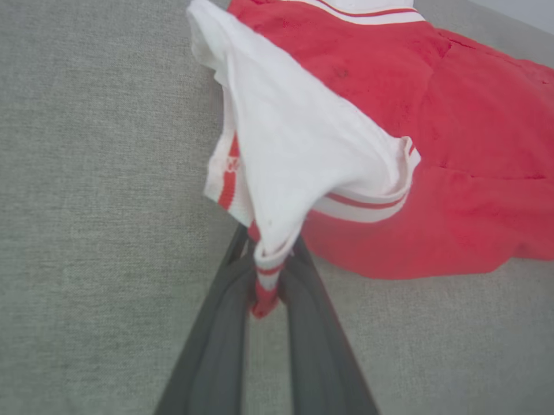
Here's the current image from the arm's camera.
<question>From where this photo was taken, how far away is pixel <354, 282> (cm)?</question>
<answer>18.6cm</answer>
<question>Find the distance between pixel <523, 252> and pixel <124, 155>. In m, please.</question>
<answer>0.309m</answer>
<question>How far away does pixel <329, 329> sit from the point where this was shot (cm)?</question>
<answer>6.4cm</answer>
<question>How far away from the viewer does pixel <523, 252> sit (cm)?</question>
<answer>22.7cm</answer>
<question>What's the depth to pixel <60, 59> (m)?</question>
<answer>0.169m</answer>
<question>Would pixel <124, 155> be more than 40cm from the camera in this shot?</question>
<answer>No</answer>
